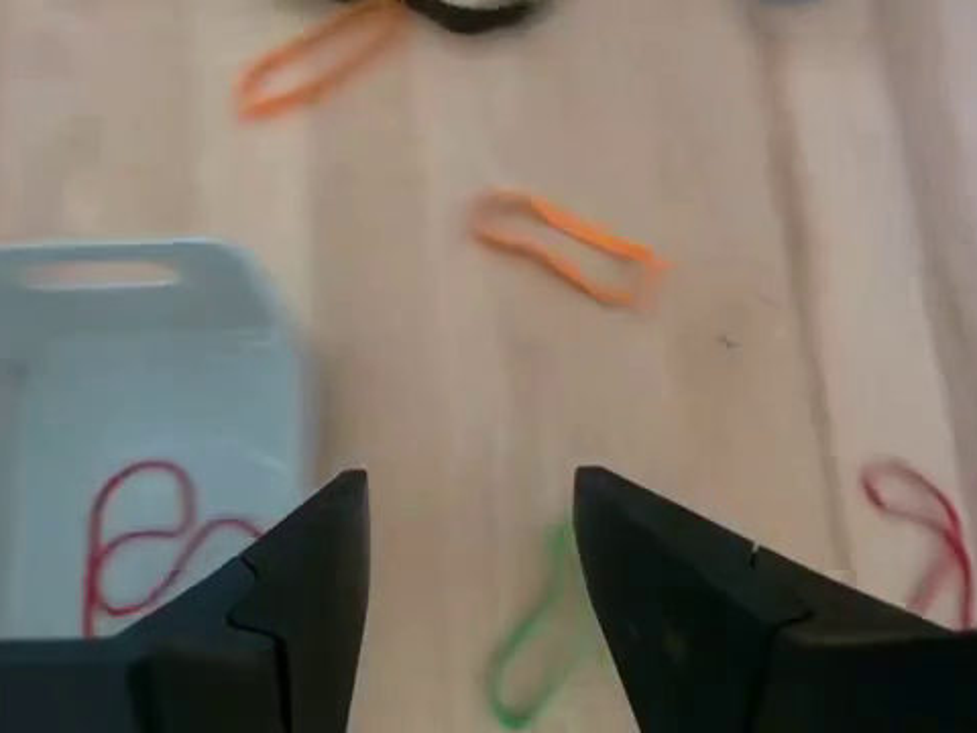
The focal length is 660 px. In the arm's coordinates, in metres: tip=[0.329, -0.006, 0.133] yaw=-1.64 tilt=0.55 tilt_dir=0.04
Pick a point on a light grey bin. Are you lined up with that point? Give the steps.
Light grey bin: at (15, 385)
Spot straight below the gripper: (461, 498)
Gap right in the picture ~ -0.166 m
Gap up in the picture ~ 0.043 m
Picture right, in the arm's axes = (cos(yaw), sin(yaw)) = (cos(-1.64), sin(-1.64)) = (-0.069, -0.998)
Picture up, in the arm's axes = (-sin(yaw), cos(yaw)) = (0.998, -0.069)
Move = gap right * picture right + gap up * picture up = -0.166 * (-0.069, -0.998) + 0.043 * (0.998, -0.069) = (0.054, 0.163) m
Goal = tip + move = (0.329, -0.006) + (0.054, 0.163) = (0.383, 0.157) m
Length of the move = sqrt(0.054**2 + 0.163**2) = 0.172 m
Lined up (within 0.02 m)? 0.172 >= 0.02, so no
